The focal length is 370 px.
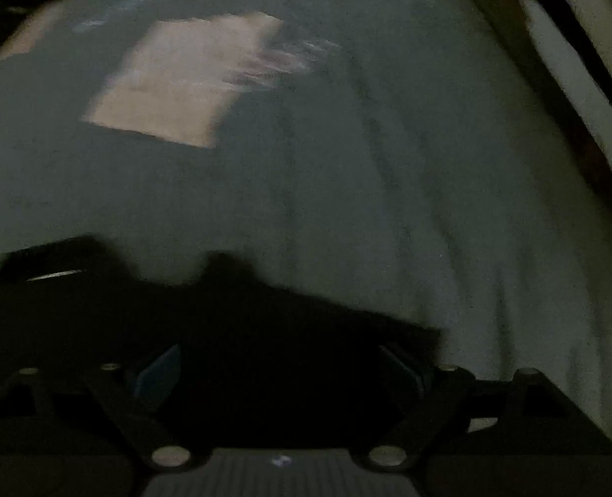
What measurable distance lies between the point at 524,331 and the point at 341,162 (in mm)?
141

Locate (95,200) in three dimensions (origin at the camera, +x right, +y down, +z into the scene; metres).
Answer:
(-0.166, -0.040, 0.259)

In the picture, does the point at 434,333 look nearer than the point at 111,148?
Yes

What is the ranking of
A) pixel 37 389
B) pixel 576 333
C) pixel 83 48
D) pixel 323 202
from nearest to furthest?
1. pixel 37 389
2. pixel 576 333
3. pixel 323 202
4. pixel 83 48

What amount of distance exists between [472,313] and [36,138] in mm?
459

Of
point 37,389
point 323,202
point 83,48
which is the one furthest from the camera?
point 83,48

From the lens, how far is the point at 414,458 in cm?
5.7

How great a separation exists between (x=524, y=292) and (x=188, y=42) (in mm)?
363

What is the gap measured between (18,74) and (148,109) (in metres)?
0.482

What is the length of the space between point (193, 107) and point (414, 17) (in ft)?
0.659

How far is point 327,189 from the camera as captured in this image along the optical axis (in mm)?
213

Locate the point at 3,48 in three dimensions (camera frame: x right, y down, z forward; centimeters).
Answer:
(-80.3, -55.9, 64.2)

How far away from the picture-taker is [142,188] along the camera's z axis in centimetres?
25.0

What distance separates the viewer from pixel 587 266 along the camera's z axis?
0.160 m

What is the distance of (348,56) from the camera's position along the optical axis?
0.842 ft

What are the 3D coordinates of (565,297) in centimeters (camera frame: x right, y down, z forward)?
(13.5, 2.4, 15.8)

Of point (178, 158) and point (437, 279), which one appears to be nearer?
point (437, 279)

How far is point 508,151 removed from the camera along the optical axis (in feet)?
0.643

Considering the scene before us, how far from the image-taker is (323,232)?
7.98 inches

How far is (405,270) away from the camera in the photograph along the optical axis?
18.4cm

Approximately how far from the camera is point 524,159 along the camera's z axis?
7.53 inches

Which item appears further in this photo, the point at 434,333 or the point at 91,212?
the point at 91,212
